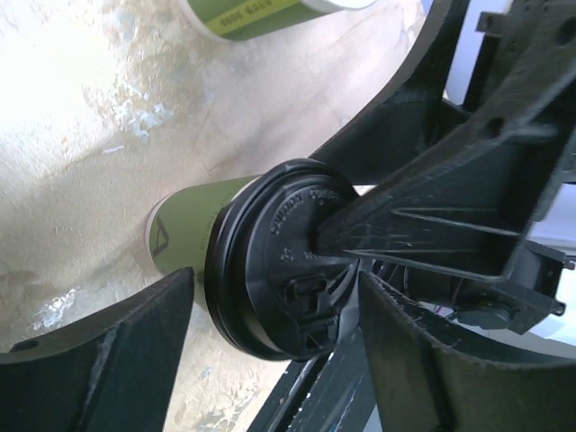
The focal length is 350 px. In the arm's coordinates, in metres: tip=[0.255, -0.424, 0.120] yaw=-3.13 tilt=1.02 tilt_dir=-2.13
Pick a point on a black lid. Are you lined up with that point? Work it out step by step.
Black lid: pixel (283, 301)
Where the gripper would land if lowered straight down: (274, 276)
Error right in the picture ≈ -0.004 m
Error up in the picture ≈ -0.008 m
Picture right, in the arm's axes = (cos(yaw), sin(yaw)) = (cos(-3.13), sin(-3.13)) = (-1.000, -0.012)
Picture up, in the arm's axes = (-sin(yaw), cos(yaw)) = (0.012, -1.000)
Move = error right × picture right + error up × picture up = -0.004 × (-1.000, -0.012) + (-0.008) × (0.012, -1.000) = (0.004, 0.008) m
Goal = tip + move = (0.255, -0.424) + (0.004, 0.008) = (0.259, -0.416) m
Distance to move = √(0.004² + 0.008²) = 0.009 m
Lined up (within 0.02 m)? 0.009 < 0.02, so yes
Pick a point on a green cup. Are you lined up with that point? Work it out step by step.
Green cup: pixel (229, 20)
Where the gripper would land if lowered straight down: (274, 276)
Error right in the picture ≈ 0.019 m (as if seen from straight overhead; perspective puts the point's pixel left of the landing spot)
Error up in the picture ≈ 0.139 m
Picture right, in the arm's axes = (cos(yaw), sin(yaw)) = (cos(-3.13), sin(-3.13)) = (-1.000, -0.012)
Picture up, in the arm's axes = (-sin(yaw), cos(yaw)) = (0.012, -1.000)
Move = error right × picture right + error up × picture up = 0.019 × (-1.000, -0.012) + 0.139 × (0.012, -1.000) = (-0.017, -0.139) m
Goal = tip + move = (0.255, -0.424) + (-0.017, -0.139) = (0.238, -0.563) m
Distance to move = √((-0.017)² + (-0.139)²) = 0.140 m
Lined up (within 0.02 m)? 0.140 ≥ 0.02, so no
